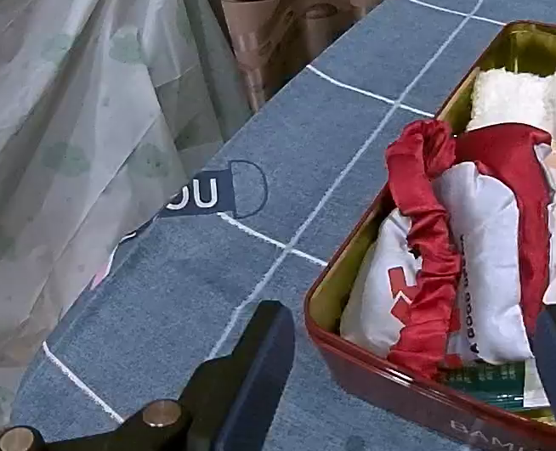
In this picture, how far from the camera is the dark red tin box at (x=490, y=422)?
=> roughly 146 mm
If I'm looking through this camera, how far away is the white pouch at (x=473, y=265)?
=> roughly 172 mm
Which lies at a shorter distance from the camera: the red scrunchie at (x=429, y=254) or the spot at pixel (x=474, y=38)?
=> the red scrunchie at (x=429, y=254)
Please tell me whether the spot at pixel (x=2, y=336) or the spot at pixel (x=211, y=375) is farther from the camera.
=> the spot at pixel (x=2, y=336)
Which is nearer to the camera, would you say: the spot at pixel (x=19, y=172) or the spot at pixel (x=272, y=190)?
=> the spot at pixel (x=272, y=190)
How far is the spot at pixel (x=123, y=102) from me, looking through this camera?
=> roughly 646 mm
